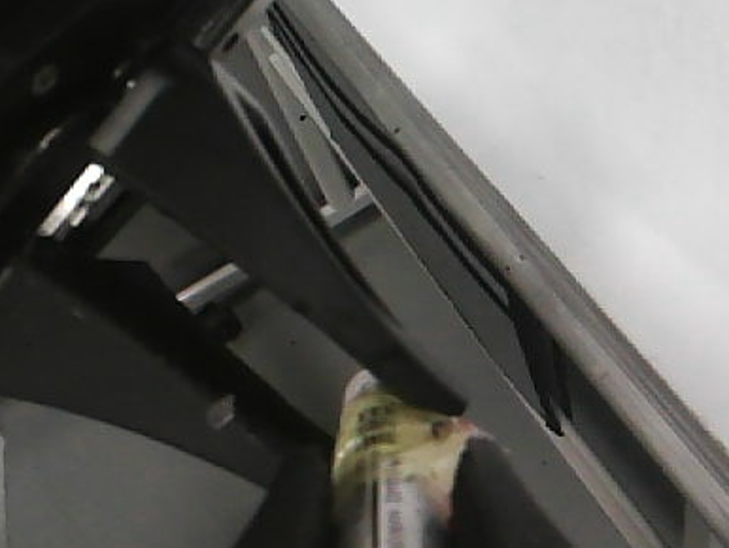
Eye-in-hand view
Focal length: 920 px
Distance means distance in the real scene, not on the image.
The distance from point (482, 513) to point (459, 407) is 6.8 cm.
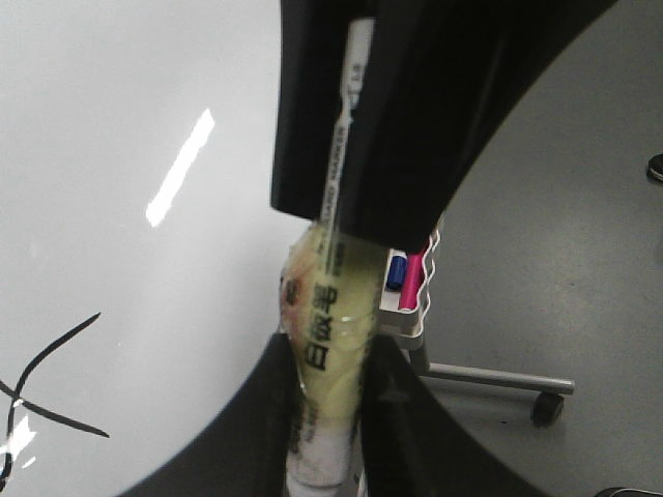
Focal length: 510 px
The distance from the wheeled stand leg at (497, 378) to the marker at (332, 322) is 102.8 cm.
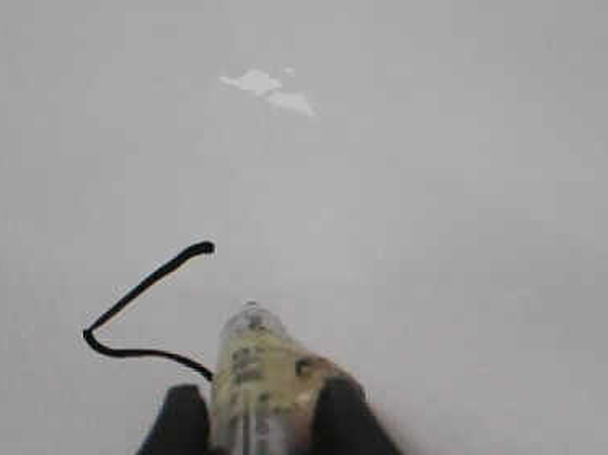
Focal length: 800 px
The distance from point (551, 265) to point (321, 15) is 7.9 cm.
